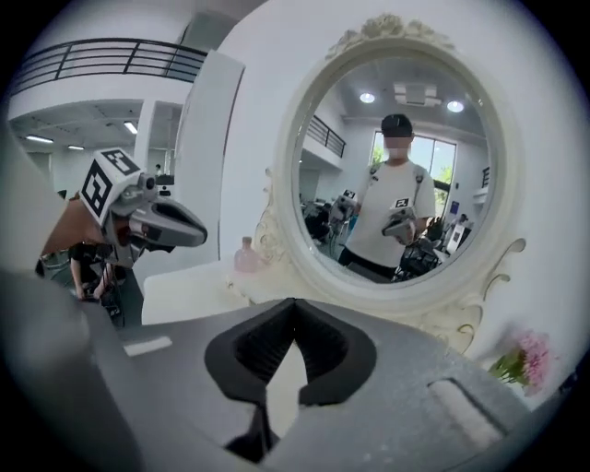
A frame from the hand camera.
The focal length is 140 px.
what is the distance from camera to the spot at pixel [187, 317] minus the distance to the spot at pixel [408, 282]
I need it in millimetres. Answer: 73
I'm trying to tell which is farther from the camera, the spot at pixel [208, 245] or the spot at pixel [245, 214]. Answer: spot at pixel [208, 245]
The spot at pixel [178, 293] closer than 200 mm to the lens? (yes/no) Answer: No
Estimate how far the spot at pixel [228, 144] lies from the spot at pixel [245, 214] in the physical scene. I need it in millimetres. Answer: 475
